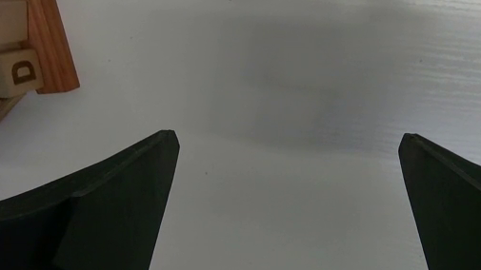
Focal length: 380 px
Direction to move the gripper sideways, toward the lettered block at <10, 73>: left.
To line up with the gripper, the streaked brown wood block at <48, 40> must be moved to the right in this image.
